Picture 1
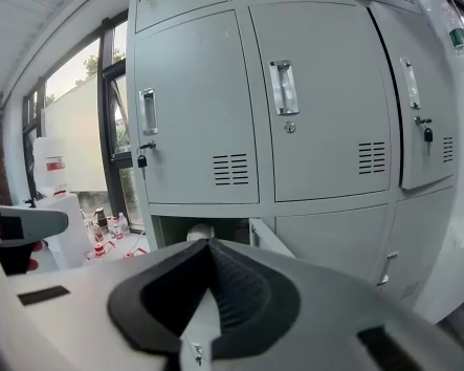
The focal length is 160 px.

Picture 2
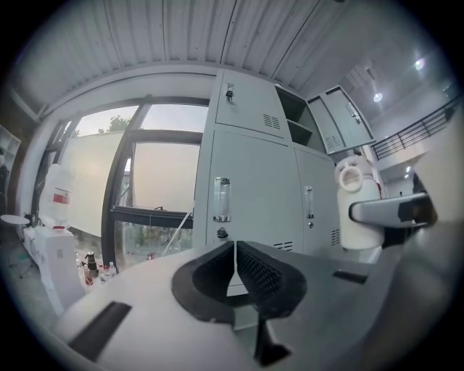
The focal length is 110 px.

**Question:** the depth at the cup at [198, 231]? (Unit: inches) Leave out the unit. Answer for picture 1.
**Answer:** 17.2

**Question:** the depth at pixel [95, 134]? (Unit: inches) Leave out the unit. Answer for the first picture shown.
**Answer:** 44.7

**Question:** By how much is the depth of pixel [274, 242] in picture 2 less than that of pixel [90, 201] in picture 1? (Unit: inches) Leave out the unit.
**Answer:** 44.2

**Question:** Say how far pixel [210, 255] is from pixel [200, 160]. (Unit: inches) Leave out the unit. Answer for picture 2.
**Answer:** 9.3

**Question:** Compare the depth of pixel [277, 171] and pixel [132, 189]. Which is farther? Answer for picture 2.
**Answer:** pixel [132, 189]

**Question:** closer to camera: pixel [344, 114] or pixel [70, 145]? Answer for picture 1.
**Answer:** pixel [344, 114]

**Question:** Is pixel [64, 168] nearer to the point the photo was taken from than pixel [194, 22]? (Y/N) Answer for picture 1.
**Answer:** N

